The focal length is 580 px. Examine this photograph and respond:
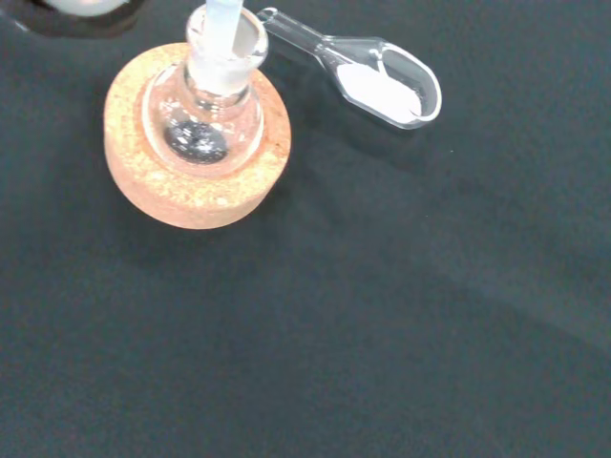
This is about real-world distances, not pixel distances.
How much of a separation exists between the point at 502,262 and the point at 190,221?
0.552ft

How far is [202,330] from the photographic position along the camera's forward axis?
25.2 cm

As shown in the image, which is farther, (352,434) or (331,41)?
(331,41)

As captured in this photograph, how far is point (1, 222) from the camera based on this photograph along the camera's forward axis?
0.238 m

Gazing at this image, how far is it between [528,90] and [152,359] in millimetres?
270

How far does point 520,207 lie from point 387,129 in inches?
3.49

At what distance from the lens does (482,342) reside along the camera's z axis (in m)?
0.296

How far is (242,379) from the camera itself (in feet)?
0.823

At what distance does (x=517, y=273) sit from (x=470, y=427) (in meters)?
0.088

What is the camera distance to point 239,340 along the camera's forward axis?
25.6 centimetres

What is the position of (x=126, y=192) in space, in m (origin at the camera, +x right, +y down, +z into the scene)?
(-0.079, -0.016, 0.253)

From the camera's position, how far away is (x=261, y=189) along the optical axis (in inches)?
9.87

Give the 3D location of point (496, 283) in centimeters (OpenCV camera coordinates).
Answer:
(10.0, 2.9, 30.9)

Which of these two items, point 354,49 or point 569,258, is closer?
point 354,49

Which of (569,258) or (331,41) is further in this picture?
(569,258)

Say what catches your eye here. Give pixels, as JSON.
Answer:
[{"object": "glass scoop", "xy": [382, 86]}]

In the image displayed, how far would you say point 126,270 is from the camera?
24.9 centimetres

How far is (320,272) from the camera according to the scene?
278 mm
